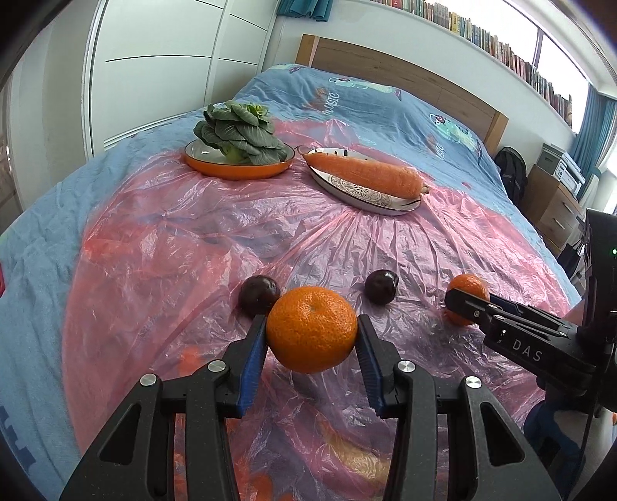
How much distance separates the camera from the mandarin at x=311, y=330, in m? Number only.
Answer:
0.097
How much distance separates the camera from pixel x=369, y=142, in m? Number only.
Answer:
0.587
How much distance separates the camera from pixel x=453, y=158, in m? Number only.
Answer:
0.885
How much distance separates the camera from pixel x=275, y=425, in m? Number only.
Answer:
0.101
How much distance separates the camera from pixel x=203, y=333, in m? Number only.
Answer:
0.122
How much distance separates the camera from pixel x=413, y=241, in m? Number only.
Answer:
0.254
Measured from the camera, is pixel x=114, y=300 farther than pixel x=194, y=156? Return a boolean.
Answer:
False
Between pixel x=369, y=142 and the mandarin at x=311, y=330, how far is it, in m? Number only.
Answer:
0.628
